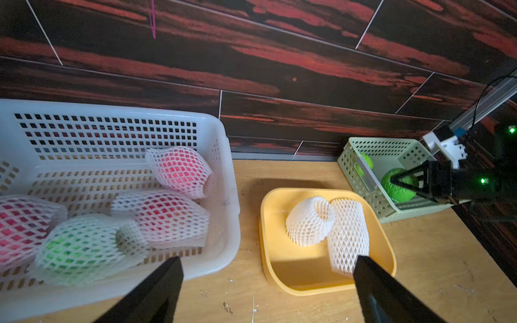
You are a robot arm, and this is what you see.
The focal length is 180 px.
Input: the depth at the white basket near 72,148? Answer in inches.
Output: 12.2
Input: Determine the left-right offset of the white basket near 72,148 from the fingertips. Answer in inches. Use signs: + is right.
Output: -13.0
Input: In this picture, the yellow tray near 297,267 is left of the gripper or right?
Output: right
Input: vertical offset, wrist-cam image, gripper line to the yellow tray near 297,267
Answer in inches. Positive means up.
Output: -8.5
Input: Please estimate how far the yellow tray near 297,267 lies ahead of the gripper tips along its pointing axis. Answer in inches.
Output: 5.9
